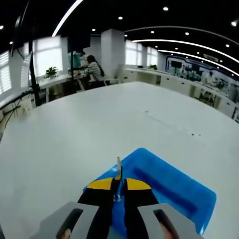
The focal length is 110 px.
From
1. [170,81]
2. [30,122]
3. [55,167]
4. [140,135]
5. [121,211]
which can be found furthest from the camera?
[170,81]

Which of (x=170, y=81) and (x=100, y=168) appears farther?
(x=170, y=81)

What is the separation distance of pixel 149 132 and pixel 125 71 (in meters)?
3.175

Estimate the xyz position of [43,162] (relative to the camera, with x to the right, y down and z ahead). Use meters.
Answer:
(-0.181, 0.098, 0.185)

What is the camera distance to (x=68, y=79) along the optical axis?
5.614ft

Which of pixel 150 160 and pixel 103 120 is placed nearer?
pixel 150 160

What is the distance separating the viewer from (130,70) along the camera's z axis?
9.633 feet

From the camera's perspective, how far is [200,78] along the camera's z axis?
358.4 cm

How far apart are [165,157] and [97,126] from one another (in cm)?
21.4

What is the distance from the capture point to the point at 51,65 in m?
2.961

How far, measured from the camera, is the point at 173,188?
135mm

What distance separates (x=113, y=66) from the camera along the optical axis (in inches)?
146.50

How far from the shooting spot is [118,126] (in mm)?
321

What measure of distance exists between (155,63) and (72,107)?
6.689 metres

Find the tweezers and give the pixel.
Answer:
(118, 172)

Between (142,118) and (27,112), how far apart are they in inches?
21.35

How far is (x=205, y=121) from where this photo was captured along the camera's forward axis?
37.5cm

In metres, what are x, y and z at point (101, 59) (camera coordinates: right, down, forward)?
(-0.679, -2.375, 3.627)
